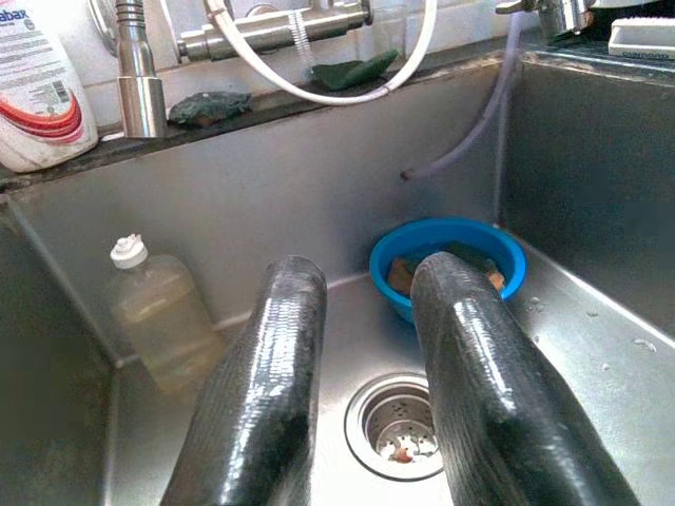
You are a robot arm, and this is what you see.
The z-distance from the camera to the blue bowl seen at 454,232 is 50.2 centimeters.
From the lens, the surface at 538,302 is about 45.2 centimeters away.
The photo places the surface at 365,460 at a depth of 34.7 centimeters.
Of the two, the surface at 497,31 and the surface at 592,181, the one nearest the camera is the surface at 592,181.
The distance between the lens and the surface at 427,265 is 9.9 centimeters.
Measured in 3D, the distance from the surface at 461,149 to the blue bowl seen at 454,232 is 9.9 centimeters.
